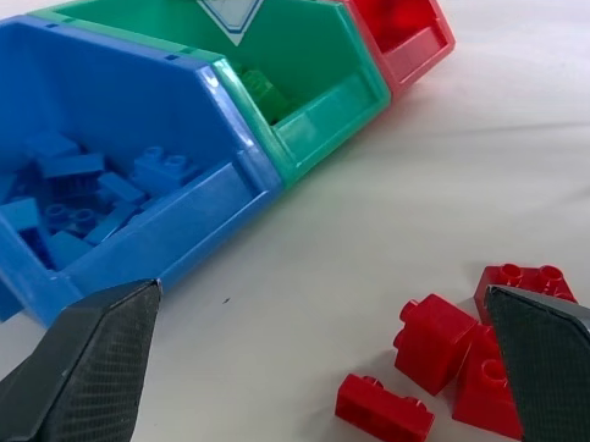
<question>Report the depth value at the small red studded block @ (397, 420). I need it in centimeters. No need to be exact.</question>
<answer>About 16 cm</answer>
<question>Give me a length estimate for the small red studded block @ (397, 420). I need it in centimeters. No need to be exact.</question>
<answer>About 3 cm</answer>
